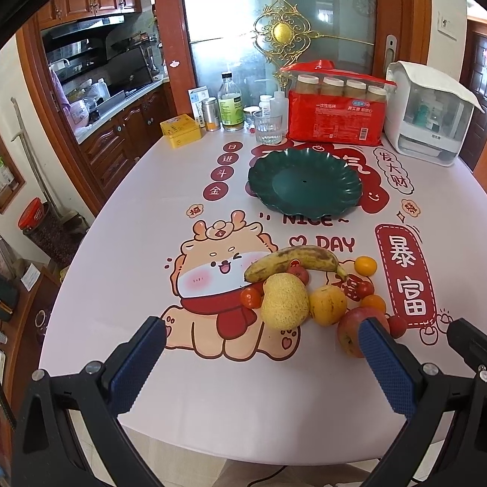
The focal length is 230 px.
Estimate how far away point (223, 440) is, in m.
0.217
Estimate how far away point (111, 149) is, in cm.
120.9
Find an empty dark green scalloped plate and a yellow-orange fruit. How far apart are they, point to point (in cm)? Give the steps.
Empty dark green scalloped plate: pixel (304, 182), depth ~ 47.0 cm
Yellow-orange fruit: pixel (328, 304), depth ~ 26.5 cm
Gap in the image plane ~ 21.5 cm
Depth gap = 47.0 - 26.5 = 20.5 cm
Distance = sqrt(gap in the image plane**2 + depth gap**2) = sqrt(21.5**2 + 20.5**2) = 29.7 cm
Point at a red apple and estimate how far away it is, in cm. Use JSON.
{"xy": [351, 332], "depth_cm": 24.3}
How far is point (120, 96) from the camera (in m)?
1.185
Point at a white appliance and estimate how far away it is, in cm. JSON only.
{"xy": [430, 112], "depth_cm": 42.9}
